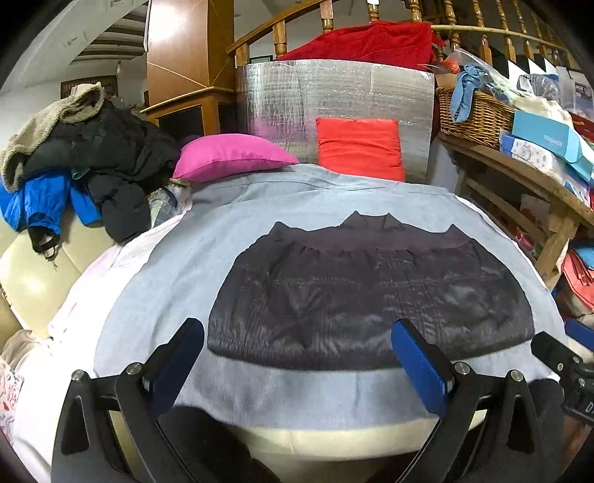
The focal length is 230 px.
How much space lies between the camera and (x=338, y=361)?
23.9 cm

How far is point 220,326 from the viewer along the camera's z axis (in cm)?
27.1

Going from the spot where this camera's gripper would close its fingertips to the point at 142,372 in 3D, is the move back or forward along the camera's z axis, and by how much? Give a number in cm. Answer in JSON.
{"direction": "back", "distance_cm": 6.9}

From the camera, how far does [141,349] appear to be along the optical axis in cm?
28.2

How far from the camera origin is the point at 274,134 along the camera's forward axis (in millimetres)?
1084

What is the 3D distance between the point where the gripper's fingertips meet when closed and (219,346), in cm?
18.2

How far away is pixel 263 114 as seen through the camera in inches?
39.98

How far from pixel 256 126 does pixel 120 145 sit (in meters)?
0.760

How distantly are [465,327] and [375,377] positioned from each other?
0.136 metres

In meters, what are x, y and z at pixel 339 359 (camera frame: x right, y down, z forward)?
(0.050, 0.119, 0.238)

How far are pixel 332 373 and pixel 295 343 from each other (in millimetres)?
70

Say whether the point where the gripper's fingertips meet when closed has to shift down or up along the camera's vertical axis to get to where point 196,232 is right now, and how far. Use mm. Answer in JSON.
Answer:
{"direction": "up", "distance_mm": 97}

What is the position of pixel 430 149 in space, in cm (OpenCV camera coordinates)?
(74.4, -58.4, 100.1)

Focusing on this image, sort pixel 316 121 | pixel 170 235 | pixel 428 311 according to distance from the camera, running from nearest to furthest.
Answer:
pixel 428 311 → pixel 170 235 → pixel 316 121

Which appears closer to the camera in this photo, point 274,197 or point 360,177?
point 274,197

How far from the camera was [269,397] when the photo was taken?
0.807ft

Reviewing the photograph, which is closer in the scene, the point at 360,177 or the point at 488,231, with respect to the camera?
the point at 488,231

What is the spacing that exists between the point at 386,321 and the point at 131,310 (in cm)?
44.0

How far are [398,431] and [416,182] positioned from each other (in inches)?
47.89

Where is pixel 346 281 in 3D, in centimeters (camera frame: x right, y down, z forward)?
(7.1, 3.7, 31.3)

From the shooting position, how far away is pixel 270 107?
3.257 feet

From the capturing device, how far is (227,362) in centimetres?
27.7

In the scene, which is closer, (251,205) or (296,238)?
(296,238)

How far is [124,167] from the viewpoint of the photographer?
1.651 feet

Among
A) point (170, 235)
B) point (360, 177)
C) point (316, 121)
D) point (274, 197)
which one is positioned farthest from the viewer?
point (316, 121)

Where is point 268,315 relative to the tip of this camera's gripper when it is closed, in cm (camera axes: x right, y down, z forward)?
(-3.4, 4.0, 14.6)

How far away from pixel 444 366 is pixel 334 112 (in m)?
1.191
